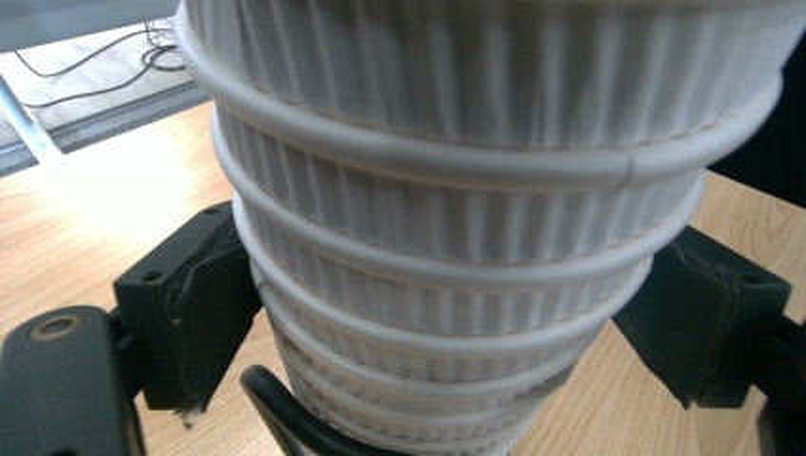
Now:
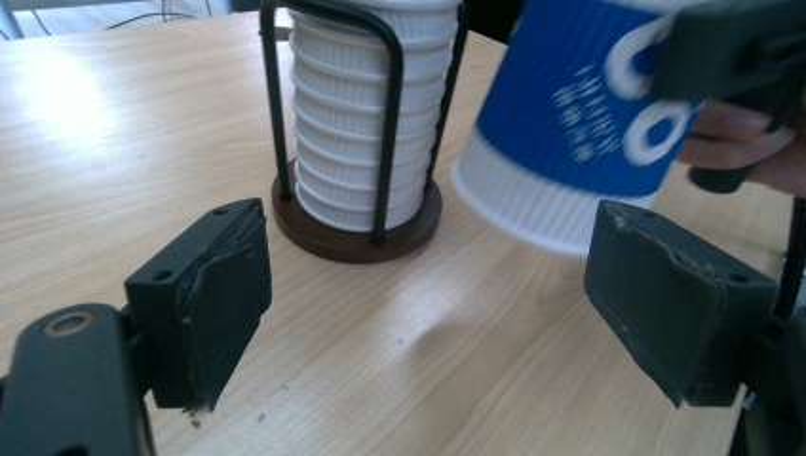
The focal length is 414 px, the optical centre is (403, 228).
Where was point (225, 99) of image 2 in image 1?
hidden
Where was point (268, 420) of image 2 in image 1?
out of view
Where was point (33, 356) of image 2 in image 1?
on the gripper
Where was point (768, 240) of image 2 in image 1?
out of view
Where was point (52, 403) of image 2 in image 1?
on the gripper
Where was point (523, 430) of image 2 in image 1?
out of view
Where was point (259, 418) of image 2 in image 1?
out of view
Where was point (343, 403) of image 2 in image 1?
out of view
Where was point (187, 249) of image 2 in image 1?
on the gripper
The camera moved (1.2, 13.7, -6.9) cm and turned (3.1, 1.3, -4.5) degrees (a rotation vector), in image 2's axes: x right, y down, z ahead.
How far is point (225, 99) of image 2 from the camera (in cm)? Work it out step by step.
Match in image 1: hidden, so can't triangulate
Depth by eye ≈ 34.9 cm
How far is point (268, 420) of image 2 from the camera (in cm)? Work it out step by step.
Match in image 1: out of view, so can't triangulate
Depth by eye ≈ 16.5 cm
